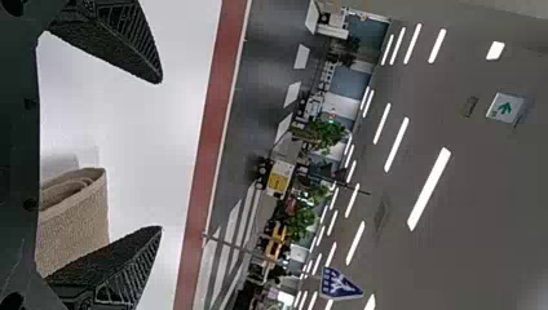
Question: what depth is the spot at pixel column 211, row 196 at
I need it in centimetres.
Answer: I'd estimate 355.6 centimetres.

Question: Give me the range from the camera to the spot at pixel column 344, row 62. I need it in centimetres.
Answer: I'd estimate 1398.1 centimetres.

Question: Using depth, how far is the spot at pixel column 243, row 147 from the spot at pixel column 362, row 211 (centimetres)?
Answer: The distance is about 438.2 centimetres.

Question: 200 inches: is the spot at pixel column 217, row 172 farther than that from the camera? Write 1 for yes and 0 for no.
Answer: 0

